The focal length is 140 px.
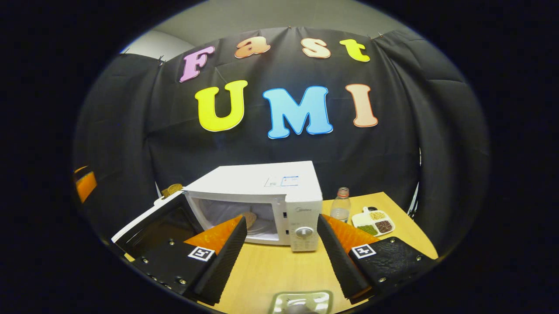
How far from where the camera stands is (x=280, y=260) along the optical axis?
12.47 inches

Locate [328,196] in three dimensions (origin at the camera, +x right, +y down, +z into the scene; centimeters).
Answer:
(27.5, 23.8, 74.4)

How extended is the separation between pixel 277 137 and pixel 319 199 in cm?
50.0

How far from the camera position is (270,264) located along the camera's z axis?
0.983 feet

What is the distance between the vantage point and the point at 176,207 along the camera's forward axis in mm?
303

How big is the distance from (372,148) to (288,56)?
2.600 feet

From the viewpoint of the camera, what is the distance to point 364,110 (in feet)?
2.12

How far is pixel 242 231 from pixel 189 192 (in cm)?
32.3

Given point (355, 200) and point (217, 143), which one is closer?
point (355, 200)

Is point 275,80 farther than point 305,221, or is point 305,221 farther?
point 275,80

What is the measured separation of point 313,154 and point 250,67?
0.69 m

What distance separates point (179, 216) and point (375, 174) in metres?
0.95

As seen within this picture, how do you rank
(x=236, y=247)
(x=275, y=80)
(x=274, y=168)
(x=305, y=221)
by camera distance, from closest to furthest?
1. (x=236, y=247)
2. (x=305, y=221)
3. (x=274, y=168)
4. (x=275, y=80)

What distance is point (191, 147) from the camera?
722mm

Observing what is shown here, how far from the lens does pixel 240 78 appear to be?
66.3cm

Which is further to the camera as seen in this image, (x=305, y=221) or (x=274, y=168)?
(x=274, y=168)

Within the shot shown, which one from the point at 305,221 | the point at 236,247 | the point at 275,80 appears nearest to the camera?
the point at 236,247

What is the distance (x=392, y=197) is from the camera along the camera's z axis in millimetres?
699

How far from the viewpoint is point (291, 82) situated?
0.66 meters

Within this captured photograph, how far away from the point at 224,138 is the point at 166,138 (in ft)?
1.37

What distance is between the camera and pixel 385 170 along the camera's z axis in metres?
0.68

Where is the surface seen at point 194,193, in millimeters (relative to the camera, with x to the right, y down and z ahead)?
(-246, 110, 340)

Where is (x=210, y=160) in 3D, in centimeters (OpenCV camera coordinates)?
(-40.9, 0.1, 75.3)
